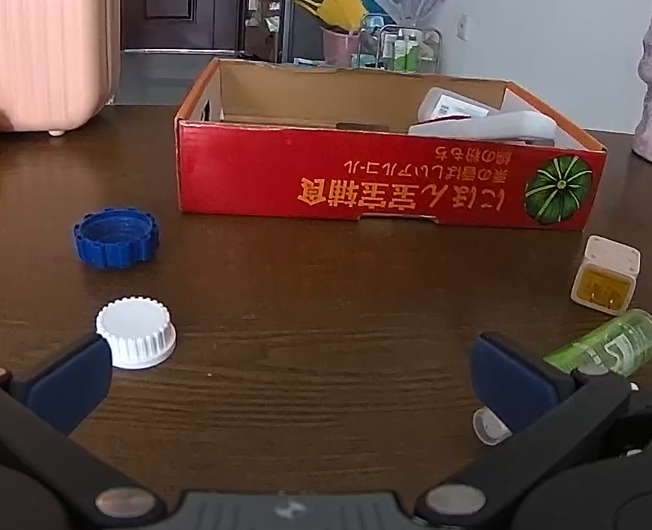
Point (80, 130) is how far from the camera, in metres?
About 0.520 m

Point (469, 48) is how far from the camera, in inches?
About 69.0 in

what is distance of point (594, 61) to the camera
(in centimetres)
About 108.0 cm

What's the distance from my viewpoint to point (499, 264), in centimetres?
About 37.1 cm

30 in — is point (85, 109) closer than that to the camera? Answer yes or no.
Yes

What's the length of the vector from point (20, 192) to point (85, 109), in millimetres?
About 132 mm

